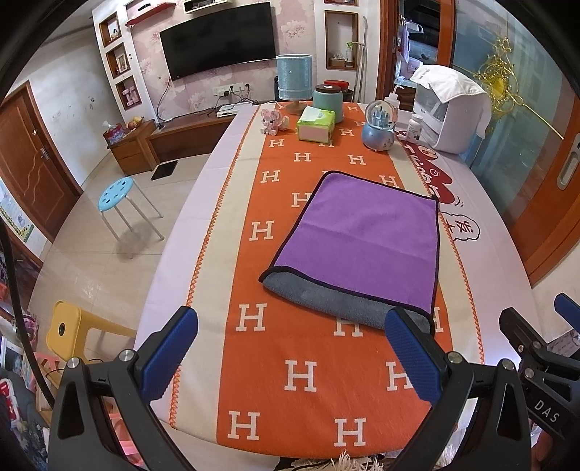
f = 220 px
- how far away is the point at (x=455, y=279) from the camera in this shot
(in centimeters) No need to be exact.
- 34 centimeters
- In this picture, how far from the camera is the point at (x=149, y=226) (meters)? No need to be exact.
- 1.55 meters
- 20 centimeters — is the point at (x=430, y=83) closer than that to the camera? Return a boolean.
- false
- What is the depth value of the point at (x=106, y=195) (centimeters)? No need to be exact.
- 110 centimeters
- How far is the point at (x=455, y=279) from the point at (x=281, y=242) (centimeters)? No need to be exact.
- 36 centimeters
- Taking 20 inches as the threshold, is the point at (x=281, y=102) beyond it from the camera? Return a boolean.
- true
